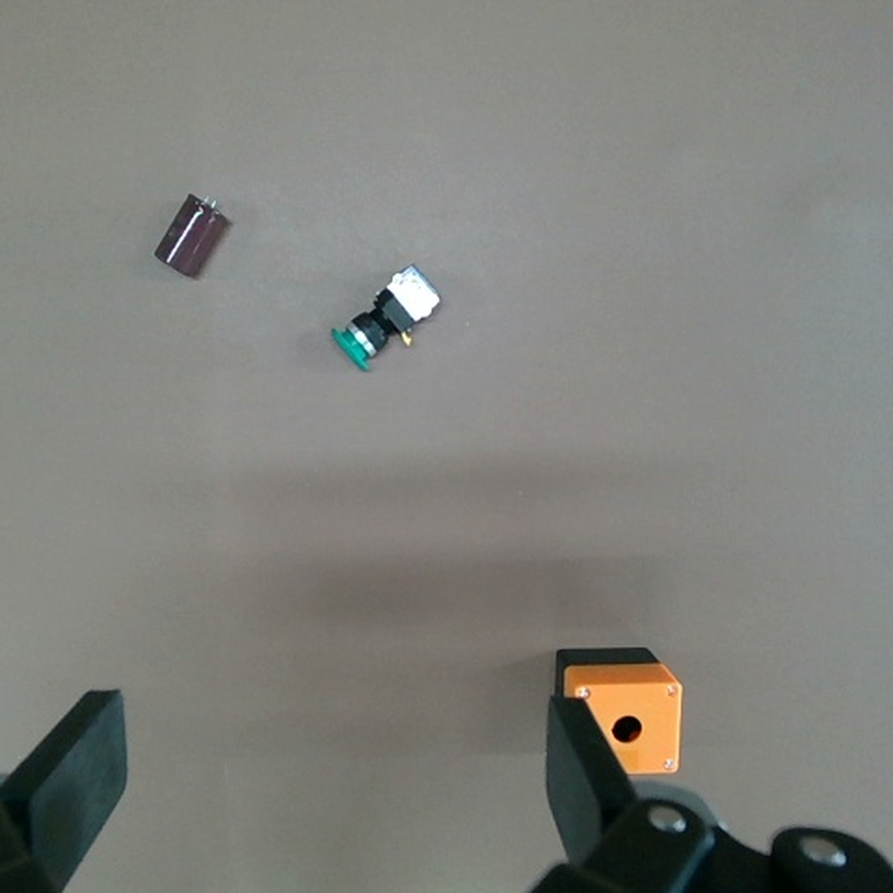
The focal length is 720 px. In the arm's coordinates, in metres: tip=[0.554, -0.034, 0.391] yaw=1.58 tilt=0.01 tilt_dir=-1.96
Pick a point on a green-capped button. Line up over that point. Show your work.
Green-capped button: at (387, 319)
Spot straight below the gripper: (374, 469)
Error right in the image ≈ 0.011 m
Error up in the image ≈ 0.112 m
Image right, in the arm's axes = (cos(yaw), sin(yaw)) = (cos(1.58), sin(1.58)) = (-0.009, 1.000)
Image up, in the arm's axes = (-sin(yaw), cos(yaw)) = (-1.000, -0.009)
Move = error right * image right + error up * image up = 0.011 * (-0.009, 1.000) + 0.112 * (-1.000, -0.009) = (-0.112, 0.010) m
Goal = tip + move = (0.554, -0.034) + (-0.112, 0.010) = (0.442, -0.024) m
Distance to move = sqrt((-0.112)^2 + 0.010^2) = 0.112 m
Lined up to begin with (within 0.02 m)? 0.112 >= 0.02, so no
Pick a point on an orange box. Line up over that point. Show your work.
Orange box: at (627, 707)
Spot straight below the gripper: (374, 469)
Error right in the image ≈ 0.183 m
Error up in the image ≈ -0.170 m
Image right, in the arm's axes = (cos(yaw), sin(yaw)) = (cos(1.58), sin(1.58)) = (-0.009, 1.000)
Image up, in the arm's axes = (-sin(yaw), cos(yaw)) = (-1.000, -0.009)
Move = error right * image right + error up * image up = 0.183 * (-0.009, 1.000) + (-0.170) * (-1.000, -0.009) = (0.168, 0.185) m
Goal = tip + move = (0.554, -0.034) + (0.168, 0.185) = (0.722, 0.151) m
Distance to move = sqrt(0.168^2 + 0.185^2) = 0.250 m
Lined up to begin with (within 0.02 m)? 0.250 >= 0.02, so no
